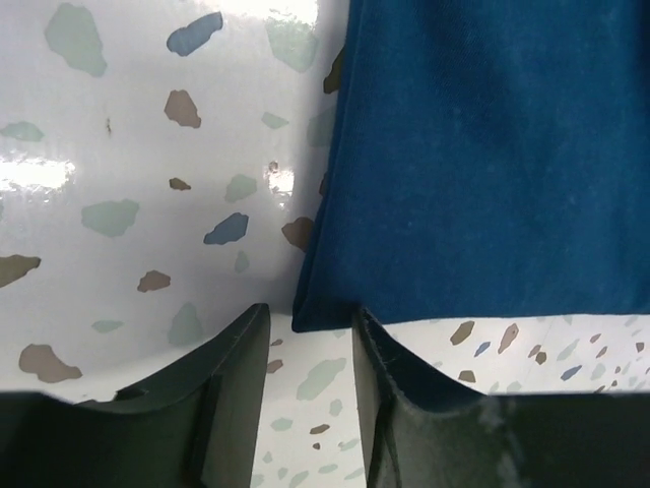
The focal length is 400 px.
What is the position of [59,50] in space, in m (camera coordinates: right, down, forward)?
(-0.065, -0.047, 0.094)

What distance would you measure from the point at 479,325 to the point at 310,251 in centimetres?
11.7

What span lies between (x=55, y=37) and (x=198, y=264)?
0.071 m

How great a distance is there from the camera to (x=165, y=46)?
102 millimetres

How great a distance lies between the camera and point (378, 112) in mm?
124

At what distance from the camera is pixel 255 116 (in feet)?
0.389

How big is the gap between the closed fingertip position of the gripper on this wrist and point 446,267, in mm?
58

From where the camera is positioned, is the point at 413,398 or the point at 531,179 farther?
the point at 531,179

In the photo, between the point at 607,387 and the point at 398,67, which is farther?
the point at 607,387

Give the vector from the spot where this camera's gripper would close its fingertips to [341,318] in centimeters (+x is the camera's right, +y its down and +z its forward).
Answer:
(1.2, 0.3, 0.6)

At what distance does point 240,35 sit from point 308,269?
77 mm

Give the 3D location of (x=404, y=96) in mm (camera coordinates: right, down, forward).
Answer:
(23, -48, 124)

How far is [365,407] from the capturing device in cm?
10.0

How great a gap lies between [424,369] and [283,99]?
0.086 m

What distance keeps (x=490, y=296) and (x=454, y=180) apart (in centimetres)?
6.0

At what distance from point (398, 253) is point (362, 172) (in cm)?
3.6

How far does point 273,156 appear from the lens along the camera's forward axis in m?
0.126

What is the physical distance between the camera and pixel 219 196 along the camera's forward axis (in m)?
0.125

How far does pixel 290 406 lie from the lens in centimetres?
18.0

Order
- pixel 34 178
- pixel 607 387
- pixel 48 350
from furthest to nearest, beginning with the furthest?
1. pixel 607 387
2. pixel 48 350
3. pixel 34 178

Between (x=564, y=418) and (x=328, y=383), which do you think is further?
(x=328, y=383)

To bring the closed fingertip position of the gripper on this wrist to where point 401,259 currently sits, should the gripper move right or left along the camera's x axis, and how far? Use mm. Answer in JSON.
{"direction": "right", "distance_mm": 35}

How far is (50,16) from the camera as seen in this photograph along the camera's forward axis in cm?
9.1

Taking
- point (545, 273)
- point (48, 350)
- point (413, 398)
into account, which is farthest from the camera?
point (545, 273)

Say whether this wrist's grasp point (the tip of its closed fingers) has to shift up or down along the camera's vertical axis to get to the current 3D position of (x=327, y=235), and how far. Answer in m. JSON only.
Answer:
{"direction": "up", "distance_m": 0.029}

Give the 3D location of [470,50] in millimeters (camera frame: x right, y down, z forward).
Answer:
(44, -63, 125)

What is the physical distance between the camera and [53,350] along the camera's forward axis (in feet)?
0.411
